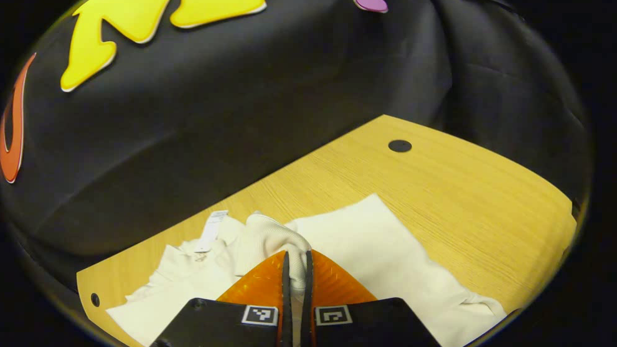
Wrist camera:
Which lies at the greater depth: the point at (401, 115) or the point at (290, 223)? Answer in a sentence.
The point at (401, 115) is deeper.
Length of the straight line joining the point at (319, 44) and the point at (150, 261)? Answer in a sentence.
My estimate is 58.8cm.
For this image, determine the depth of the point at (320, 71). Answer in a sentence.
The camera is 35.1cm from the point at (320, 71).
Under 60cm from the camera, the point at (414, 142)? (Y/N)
Y
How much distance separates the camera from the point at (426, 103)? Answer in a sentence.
It's roughly 60.0cm from the lens.
